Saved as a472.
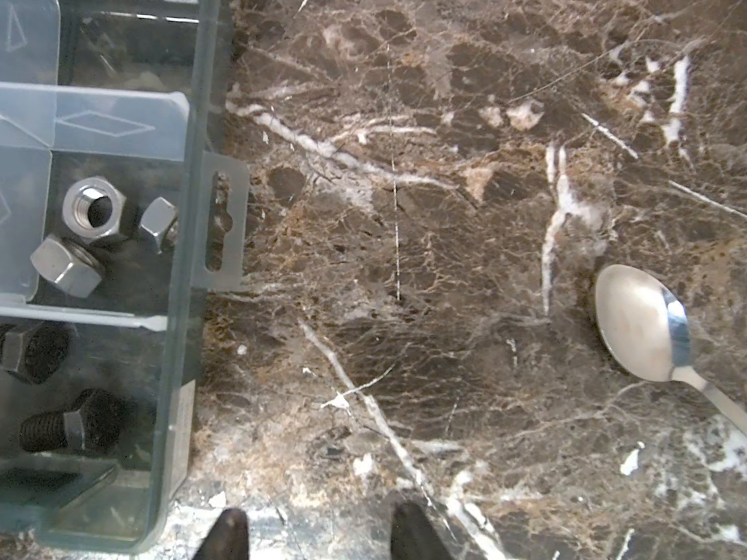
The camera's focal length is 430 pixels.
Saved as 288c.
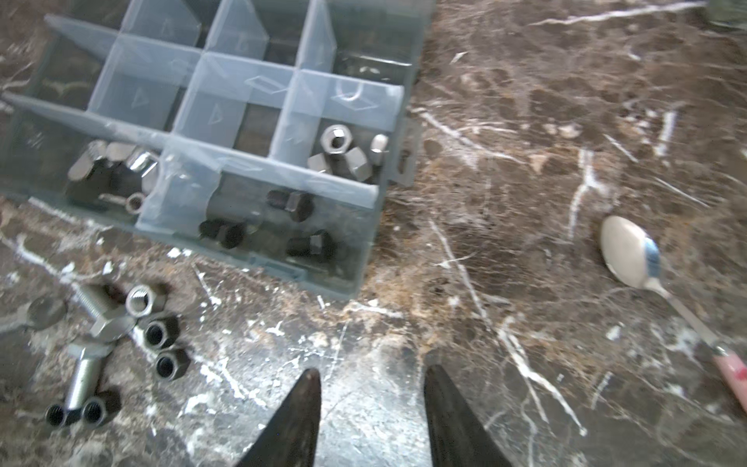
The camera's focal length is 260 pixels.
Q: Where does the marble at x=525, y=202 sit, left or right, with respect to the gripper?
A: From what I can see, right.
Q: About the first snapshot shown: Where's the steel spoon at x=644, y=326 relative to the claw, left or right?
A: Going by the photo, right.
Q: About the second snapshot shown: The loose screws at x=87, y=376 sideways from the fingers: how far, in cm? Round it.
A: My estimate is 22 cm left.
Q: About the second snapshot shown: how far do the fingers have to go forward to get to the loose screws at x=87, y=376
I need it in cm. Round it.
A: About 8 cm, forward only.
